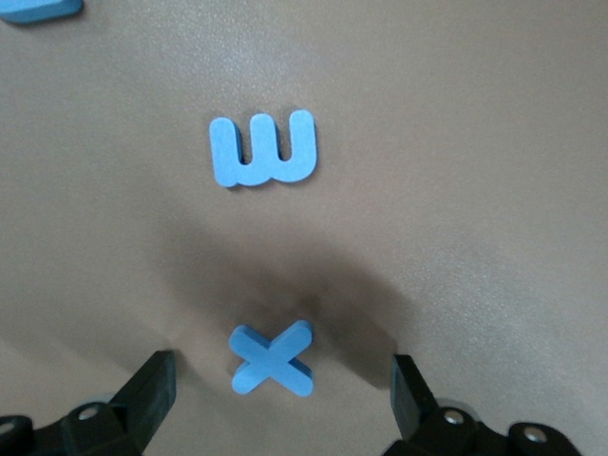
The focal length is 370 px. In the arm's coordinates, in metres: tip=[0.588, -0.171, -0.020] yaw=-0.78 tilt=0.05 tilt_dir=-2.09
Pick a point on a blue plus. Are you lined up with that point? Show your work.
Blue plus: at (269, 360)
Spot straight below the gripper: (283, 371)
Error right in the picture ≈ -0.005 m
Error up in the picture ≈ 0.016 m
Picture right, in the arm's axes = (cos(yaw), sin(yaw)) = (cos(-0.78), sin(-0.78)) = (0.711, -0.703)
Picture up, in the arm's axes = (-sin(yaw), cos(yaw)) = (0.703, 0.711)
Move = error right × picture right + error up × picture up = -0.005 × (0.711, -0.703) + 0.016 × (0.703, 0.711) = (0.008, 0.015) m
Goal = tip + move = (0.588, -0.171) + (0.008, 0.015) = (0.596, -0.156) m
Distance to move = √(0.008² + 0.015²) = 0.017 m
Lined up (within 0.02 m)? 0.017 < 0.02, so yes
